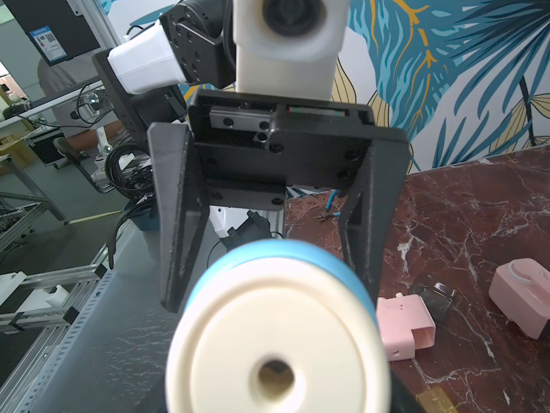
(1) Say whether the point at (514, 7) sits closer to the lens than the point at (48, 13) does. Write 1 for yes and 0 for no.
Solution: 1
(2) Say whether the point at (267, 2) sits closer to the lens than the point at (527, 70) does. Write 1 for yes and 0 for no.
Solution: 1
(3) Say whether the point at (309, 103) sits closer to the lens than the point at (434, 57) does. Write 1 for yes and 0 for no.
Solution: 1
(4) Find out if the point at (465, 179) is farther than 100 cm from the camera
Write 1 for yes and 0 for no.
Solution: 0
